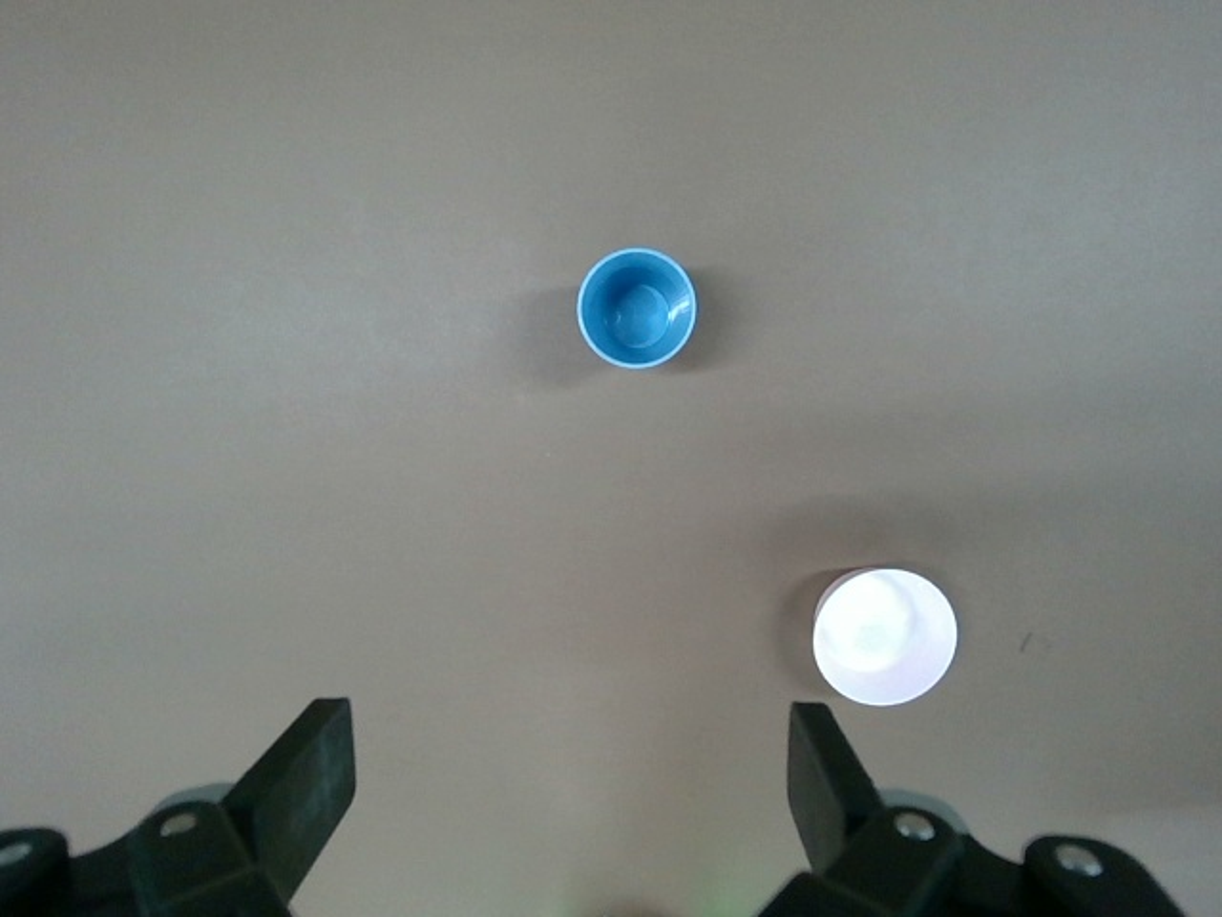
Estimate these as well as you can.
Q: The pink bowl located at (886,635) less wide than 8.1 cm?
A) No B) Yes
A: A
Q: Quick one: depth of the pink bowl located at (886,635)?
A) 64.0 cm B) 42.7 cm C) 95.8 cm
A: A
